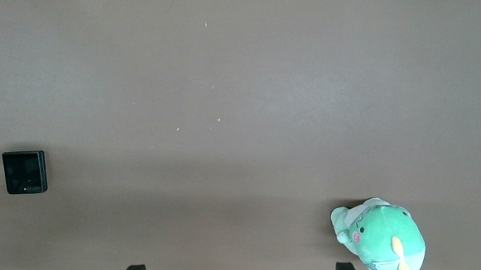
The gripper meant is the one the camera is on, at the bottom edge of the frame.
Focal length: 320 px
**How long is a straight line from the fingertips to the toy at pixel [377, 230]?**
13.4 inches

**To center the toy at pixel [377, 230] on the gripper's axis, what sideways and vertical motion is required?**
right by 6.9 inches, then down by 3.3 inches

